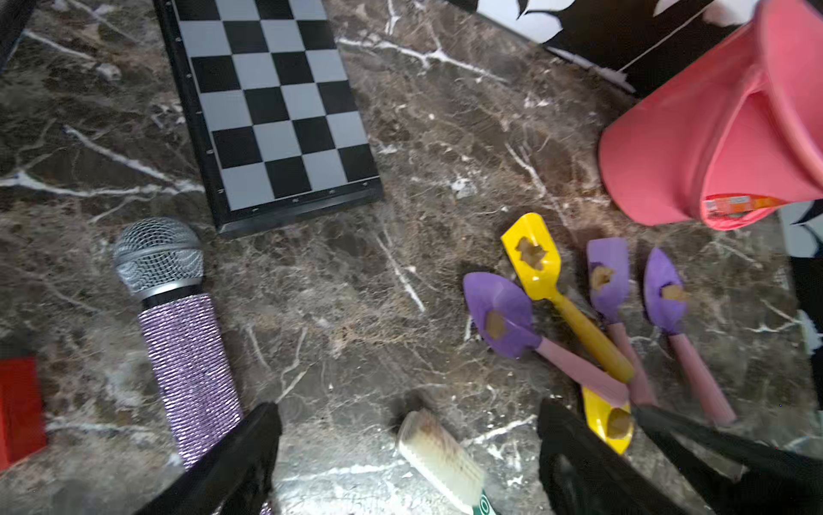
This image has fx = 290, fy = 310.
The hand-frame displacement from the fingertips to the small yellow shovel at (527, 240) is 14.3 centimetres right, 5.4 centimetres down and 24.2 centimetres forward.
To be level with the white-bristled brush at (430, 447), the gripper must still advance 9.0 centimetres.
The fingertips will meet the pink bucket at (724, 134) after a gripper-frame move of 30.0 centimetres right, 5.6 centimetres up and 22.4 centimetres forward.
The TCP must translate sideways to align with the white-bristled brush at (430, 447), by 2.2 centimetres right.
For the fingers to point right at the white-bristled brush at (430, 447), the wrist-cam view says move down.
